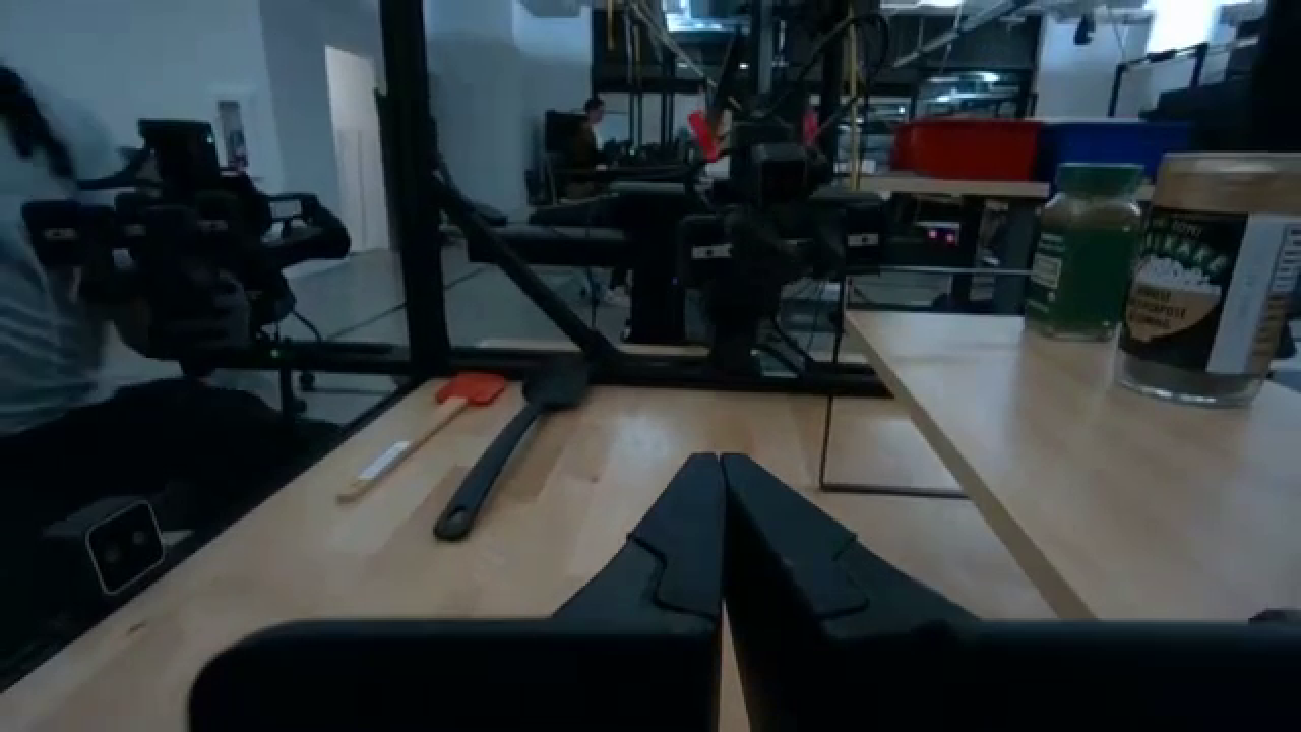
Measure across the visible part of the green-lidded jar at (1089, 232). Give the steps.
Physical span ≈ 10.4 cm
Opposite edges: (1070, 338), (1102, 166)
Span in the image = sqrt((1102 - 1070)^2 + (338 - 166)^2) = 175 px
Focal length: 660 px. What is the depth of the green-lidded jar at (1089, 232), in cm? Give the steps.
Depth = focal length * physical span / span in the image = 660 * 10.4 / 175 = 39.2 cm
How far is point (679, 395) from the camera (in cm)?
74.6
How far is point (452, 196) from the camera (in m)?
0.735
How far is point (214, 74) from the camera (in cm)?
387.3
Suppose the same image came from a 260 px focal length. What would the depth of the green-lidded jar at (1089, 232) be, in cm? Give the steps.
Depth = focal length * physical span / span in the image = 260 * 10.4 / 175 = 15.5 cm
